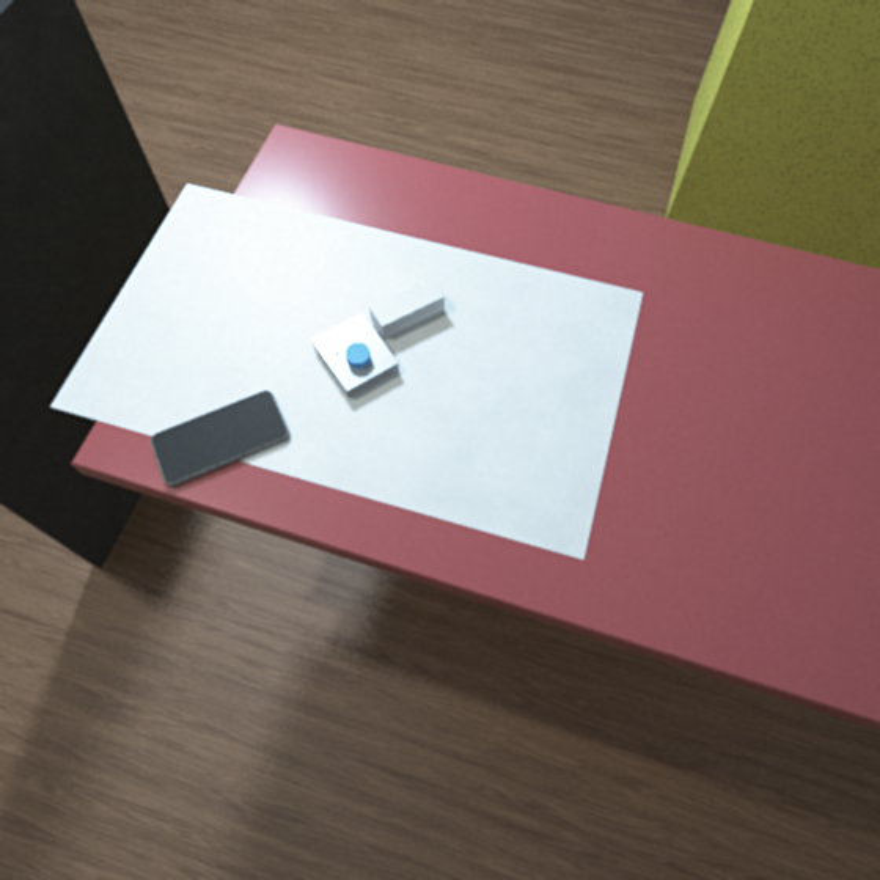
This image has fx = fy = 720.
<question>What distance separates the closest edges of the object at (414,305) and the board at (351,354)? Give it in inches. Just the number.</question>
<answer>0.3</answer>
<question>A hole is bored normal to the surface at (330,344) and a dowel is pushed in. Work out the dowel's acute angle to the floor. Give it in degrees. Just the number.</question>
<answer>89</answer>
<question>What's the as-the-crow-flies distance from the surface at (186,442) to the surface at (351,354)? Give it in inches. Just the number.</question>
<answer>8.0</answer>
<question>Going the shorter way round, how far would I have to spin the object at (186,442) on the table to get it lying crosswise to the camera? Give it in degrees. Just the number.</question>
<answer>26</answer>
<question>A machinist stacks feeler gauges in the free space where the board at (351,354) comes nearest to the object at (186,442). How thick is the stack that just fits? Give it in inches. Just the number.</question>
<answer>2.7</answer>
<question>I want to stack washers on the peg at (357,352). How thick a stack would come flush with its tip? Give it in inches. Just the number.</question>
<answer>0.5</answer>
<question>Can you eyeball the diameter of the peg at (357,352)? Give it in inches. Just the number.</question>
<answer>1.1</answer>
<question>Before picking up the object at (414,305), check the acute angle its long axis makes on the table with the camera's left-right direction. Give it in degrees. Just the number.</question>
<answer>30</answer>
